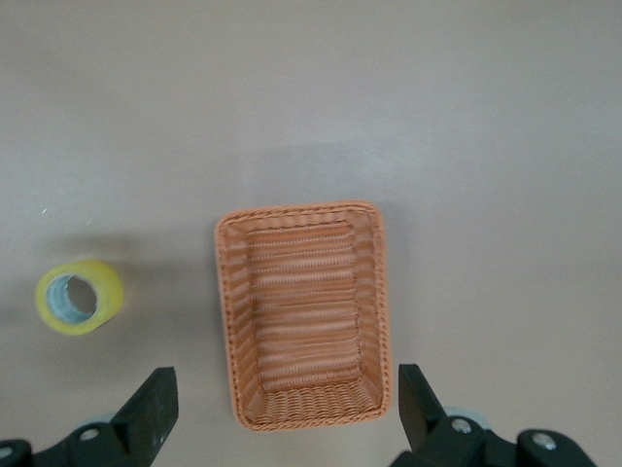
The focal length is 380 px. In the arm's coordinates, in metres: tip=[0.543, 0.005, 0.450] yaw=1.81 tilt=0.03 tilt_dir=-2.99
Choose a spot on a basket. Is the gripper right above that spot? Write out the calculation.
Basket: pixel (301, 268)
Where the gripper would land: (303, 249)
Error right in the picture ≈ -0.003 m
Error up in the picture ≈ -0.029 m
Picture right, in the arm's axes = (cos(yaw), sin(yaw)) = (cos(1.81), sin(1.81)) = (-0.237, 0.972)
Picture up, in the arm's axes = (-sin(yaw), cos(yaw)) = (-0.972, -0.237)
Move = error right * picture right + error up * picture up = -0.003 * (-0.237, 0.972) + (-0.029) * (-0.972, -0.237) = (0.029, 0.004) m
Goal = tip + move = (0.543, 0.005) + (0.029, 0.004) = (0.572, 0.009) m
Distance to move = sqrt(0.029^2 + 0.004^2) = 0.029 m
Lined up (within 0.02 m)? 0.029 >= 0.02, so no
